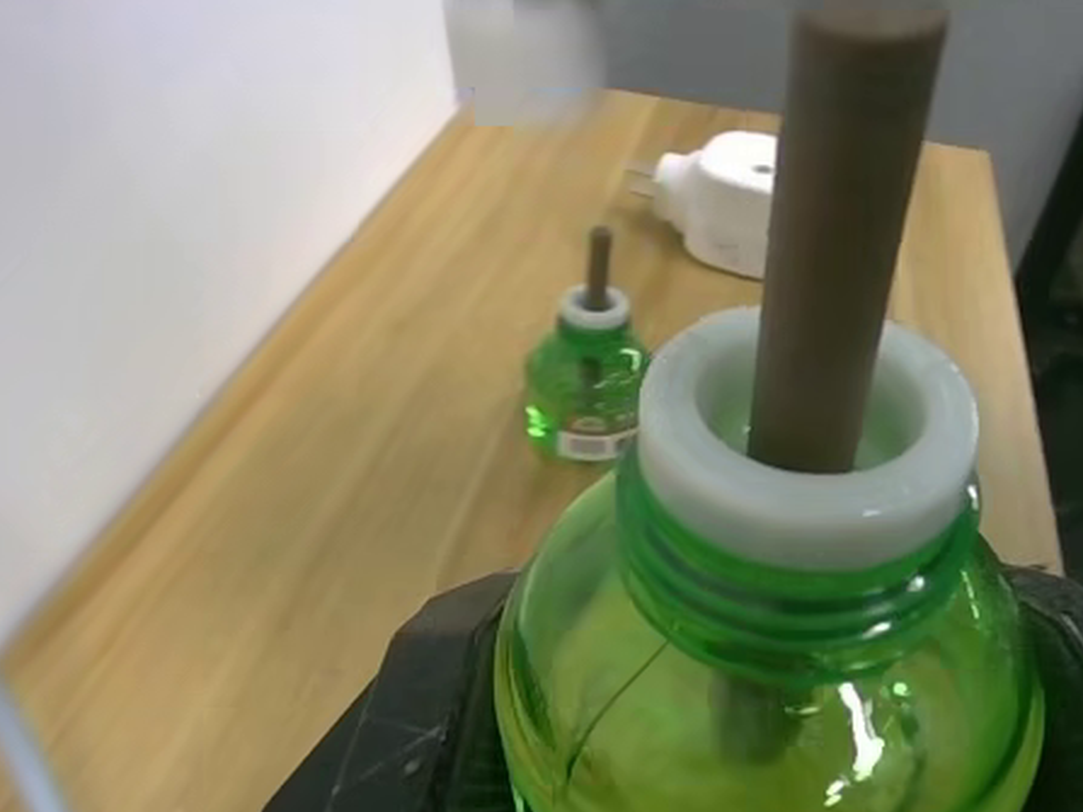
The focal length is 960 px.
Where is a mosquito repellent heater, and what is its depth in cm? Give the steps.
Pixel: (728, 192)
Edge pixels: (703, 263), (716, 137)
Span in pixels = sqrt((716 - 703)**2 + (263 - 137)**2) = 127 px
Physical span ~ 5.2 cm
Depth = focal length * physical span / span in pixels = 960 * 5.2 / 127 = 39.3 cm
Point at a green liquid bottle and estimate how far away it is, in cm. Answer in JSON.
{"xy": [764, 767], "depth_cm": 6.5}
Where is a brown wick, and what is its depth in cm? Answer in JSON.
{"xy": [841, 224], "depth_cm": 5.5}
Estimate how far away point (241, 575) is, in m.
0.29
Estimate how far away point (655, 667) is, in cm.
6.6
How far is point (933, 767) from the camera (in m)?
0.07
